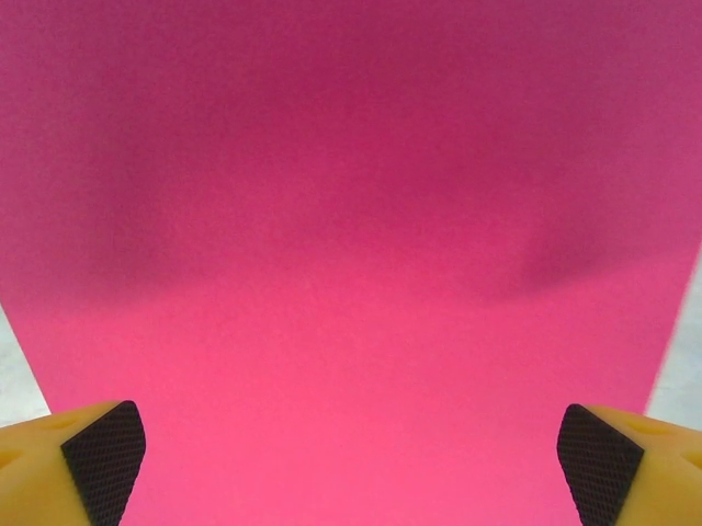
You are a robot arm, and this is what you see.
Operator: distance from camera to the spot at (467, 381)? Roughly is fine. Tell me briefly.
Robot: Roughly 0.13 m.
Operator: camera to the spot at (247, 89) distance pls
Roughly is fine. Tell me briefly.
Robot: 0.10 m or so.
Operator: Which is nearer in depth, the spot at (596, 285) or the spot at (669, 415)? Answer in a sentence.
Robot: The spot at (596, 285) is the nearer one.
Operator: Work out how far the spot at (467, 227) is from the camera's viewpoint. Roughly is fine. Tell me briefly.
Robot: About 0.11 m from the camera.
